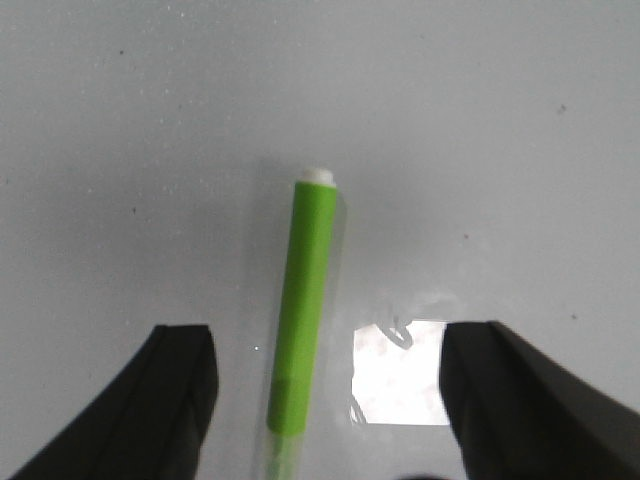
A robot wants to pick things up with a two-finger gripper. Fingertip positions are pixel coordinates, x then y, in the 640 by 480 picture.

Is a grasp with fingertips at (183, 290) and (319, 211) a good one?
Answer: No

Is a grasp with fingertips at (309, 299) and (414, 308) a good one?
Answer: No

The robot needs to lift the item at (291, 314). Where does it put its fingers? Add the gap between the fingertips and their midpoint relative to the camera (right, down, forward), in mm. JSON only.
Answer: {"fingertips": [[252, 298], [348, 310]], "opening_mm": 38, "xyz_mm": [-6, 30, 196]}

